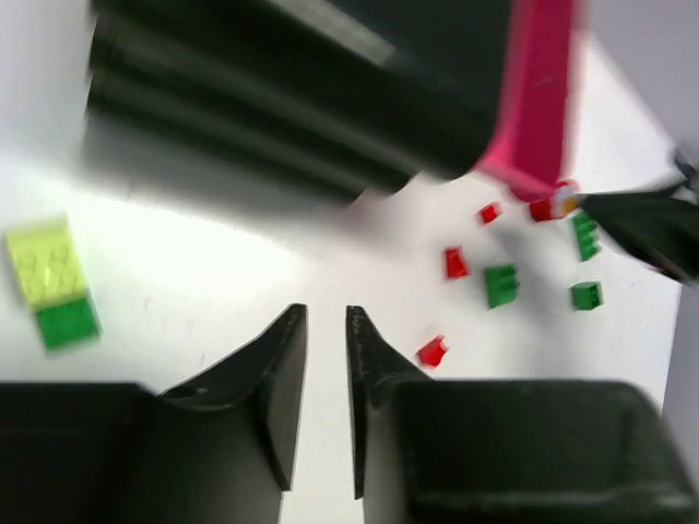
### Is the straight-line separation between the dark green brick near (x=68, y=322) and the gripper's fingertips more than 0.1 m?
yes

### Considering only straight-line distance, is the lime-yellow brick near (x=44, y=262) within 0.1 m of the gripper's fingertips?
no

